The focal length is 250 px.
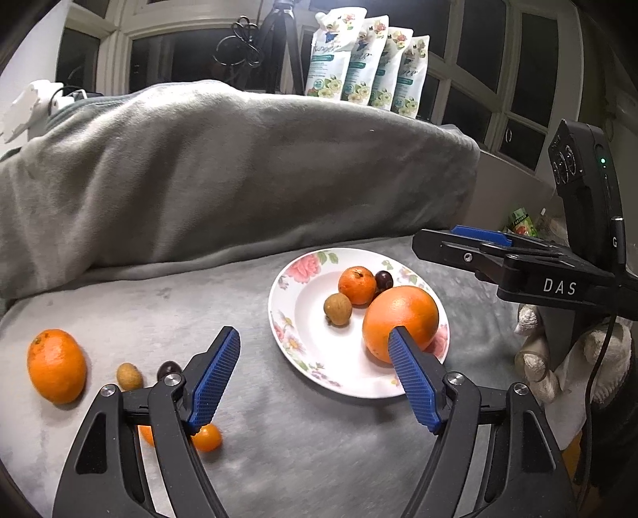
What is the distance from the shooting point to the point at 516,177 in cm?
47.8

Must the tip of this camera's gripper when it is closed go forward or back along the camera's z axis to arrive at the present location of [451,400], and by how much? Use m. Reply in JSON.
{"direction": "back", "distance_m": 0.065}

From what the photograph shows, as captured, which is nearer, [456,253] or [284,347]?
[456,253]

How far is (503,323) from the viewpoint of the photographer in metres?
0.26

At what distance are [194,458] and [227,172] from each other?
242 mm

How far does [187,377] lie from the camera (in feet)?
0.25

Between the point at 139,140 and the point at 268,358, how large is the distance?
242 mm

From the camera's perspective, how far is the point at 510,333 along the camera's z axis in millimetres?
244

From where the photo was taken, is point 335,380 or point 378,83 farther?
point 378,83

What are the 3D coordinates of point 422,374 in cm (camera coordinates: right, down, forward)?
(4.1, 4.2, 8.0)

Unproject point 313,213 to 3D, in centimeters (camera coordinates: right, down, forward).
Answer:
(-0.1, -6.8, 32.0)

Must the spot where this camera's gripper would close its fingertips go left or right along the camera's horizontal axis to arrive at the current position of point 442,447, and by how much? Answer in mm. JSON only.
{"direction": "right", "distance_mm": 35}

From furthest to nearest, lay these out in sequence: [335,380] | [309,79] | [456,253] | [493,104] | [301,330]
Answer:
1. [493,104]
2. [309,79]
3. [301,330]
4. [335,380]
5. [456,253]

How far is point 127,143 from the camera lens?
0.536ft

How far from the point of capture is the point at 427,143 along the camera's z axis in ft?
1.01

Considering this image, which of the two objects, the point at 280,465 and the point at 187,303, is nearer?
the point at 280,465

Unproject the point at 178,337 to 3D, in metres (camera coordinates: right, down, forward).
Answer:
(-0.130, 0.069, 0.202)

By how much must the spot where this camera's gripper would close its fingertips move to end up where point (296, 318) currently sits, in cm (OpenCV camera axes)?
(-1.6, 1.5, 9.4)

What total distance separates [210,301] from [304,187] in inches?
6.63

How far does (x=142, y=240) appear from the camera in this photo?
0.795 feet

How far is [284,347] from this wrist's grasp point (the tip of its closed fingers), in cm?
6.4

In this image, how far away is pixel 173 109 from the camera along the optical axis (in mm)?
173

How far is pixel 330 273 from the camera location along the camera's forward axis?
27.8 cm

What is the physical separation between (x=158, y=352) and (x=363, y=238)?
0.32m

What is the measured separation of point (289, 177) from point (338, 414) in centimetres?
24.3

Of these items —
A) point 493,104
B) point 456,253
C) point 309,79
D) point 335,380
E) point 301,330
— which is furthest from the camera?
point 493,104

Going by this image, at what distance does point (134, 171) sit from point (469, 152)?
1.643 feet
